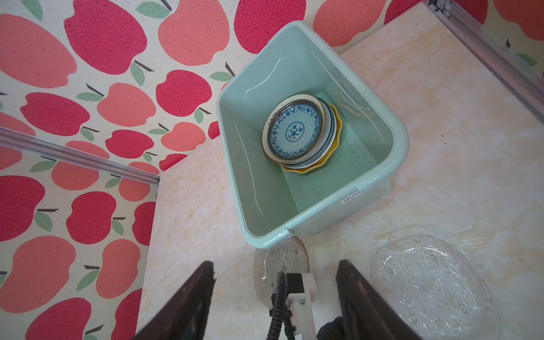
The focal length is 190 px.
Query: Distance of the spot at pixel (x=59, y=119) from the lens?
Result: Around 612 mm.
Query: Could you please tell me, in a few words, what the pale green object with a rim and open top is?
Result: A plastic bin
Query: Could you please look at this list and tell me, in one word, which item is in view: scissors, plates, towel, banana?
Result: Plates
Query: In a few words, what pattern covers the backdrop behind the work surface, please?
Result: Red and pink apples
